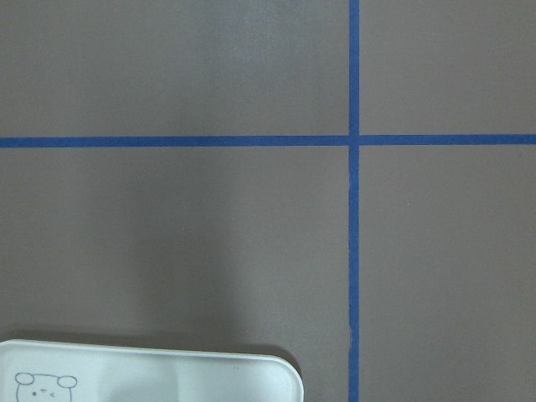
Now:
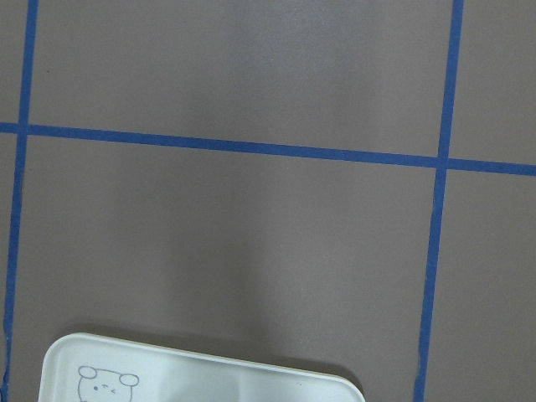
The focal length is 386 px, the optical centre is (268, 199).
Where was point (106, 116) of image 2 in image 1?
[23, 122]
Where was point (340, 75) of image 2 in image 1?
[249, 64]
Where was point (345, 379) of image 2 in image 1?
[281, 359]
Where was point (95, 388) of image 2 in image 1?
[34, 393]
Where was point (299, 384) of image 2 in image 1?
[236, 368]
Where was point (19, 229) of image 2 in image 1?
out of view
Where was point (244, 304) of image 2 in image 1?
[177, 295]
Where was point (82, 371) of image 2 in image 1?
[19, 378]
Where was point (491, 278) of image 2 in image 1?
[411, 246]
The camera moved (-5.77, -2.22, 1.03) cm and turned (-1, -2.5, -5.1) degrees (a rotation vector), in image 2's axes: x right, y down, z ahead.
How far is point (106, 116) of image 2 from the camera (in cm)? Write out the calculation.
Match in image 1: (23, 122)
Lens distortion: small
Corrected for the turn = (23, 122) rotated by (1, 2.5, 5.1) degrees = (53, 97)
Parallax in x = 53 - 106 = -53 px
Pixels from centre = 53 - 268 = -215 px
Depth = (focal length · move right - pixels from centre · move ahead) / parallax = (386 · (-5.77) - (-215) · 1.03) / (-53) = (-2227.22 - (-221.45)) / (-53) = -2005.77 / (-53) = 37.8 cm
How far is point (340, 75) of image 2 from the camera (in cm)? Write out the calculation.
Match in image 1: (249, 64)
Lens distortion: small
Corrected for the turn = (249, 64) rotated by (1, 2.5, 5.1) degrees = (278, 56)
Parallax in x = 278 - 340 = -62 px
Pixels from centre = 278 - 268 = 10 px
Depth = (focal length · move right - pixels from centre · move ahead) / parallax = (386 · (-5.77) - 10 · 1.03) / (-62) = (-2227.22 - 10.3) / (-62) = -2237.52 / (-62) = 36.1 cm
